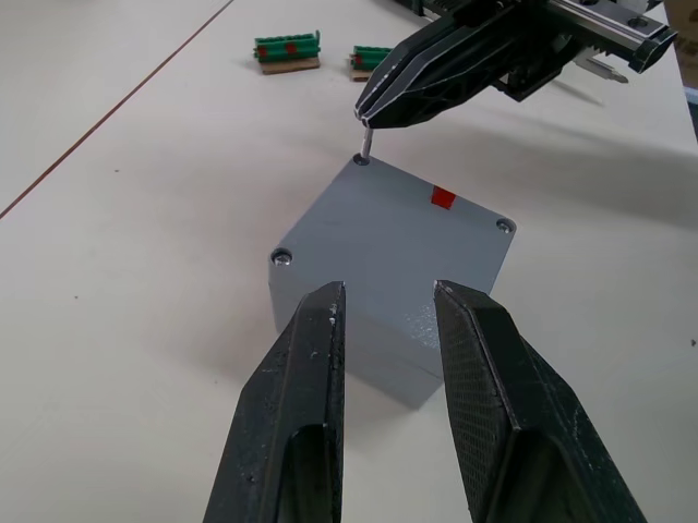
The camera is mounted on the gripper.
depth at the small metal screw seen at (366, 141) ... 18 centimeters.
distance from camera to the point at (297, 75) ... 32 centimeters.
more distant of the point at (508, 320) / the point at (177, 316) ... The point at (177, 316).
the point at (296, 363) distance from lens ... 7 centimeters.
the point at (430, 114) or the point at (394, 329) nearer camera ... The point at (394, 329).
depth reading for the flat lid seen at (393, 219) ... 17 centimeters.
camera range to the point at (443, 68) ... 15 centimeters.
